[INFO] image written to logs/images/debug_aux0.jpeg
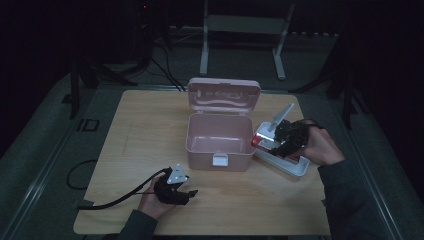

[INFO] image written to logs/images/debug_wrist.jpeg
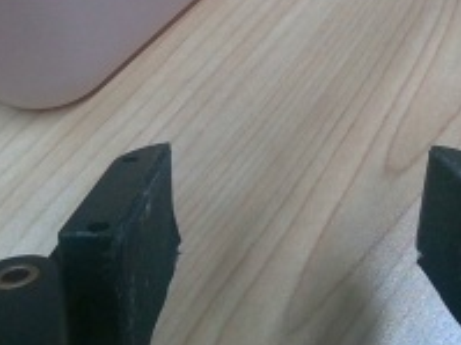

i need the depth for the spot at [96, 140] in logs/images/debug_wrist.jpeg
14cm
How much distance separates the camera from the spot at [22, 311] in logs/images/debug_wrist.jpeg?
6cm
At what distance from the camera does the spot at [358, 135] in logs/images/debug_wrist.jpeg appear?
14cm
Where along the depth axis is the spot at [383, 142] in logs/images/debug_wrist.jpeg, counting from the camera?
14cm
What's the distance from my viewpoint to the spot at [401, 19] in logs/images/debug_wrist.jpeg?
16cm
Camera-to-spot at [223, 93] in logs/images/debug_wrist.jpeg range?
15cm
